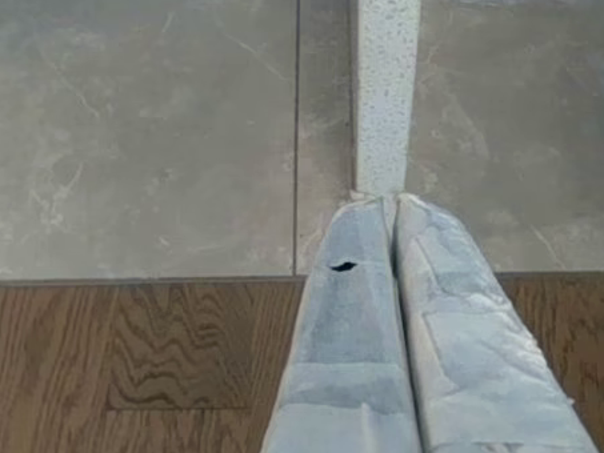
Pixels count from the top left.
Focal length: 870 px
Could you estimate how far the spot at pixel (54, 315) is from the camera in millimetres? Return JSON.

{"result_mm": 842}

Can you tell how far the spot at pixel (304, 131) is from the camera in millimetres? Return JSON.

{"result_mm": 958}

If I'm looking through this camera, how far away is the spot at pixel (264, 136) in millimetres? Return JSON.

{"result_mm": 956}

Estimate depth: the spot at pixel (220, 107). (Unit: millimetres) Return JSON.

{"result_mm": 983}

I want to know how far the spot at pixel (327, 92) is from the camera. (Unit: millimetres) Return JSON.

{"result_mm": 989}

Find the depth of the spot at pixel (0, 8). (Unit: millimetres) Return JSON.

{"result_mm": 1088}

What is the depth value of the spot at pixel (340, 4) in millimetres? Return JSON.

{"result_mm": 1075}

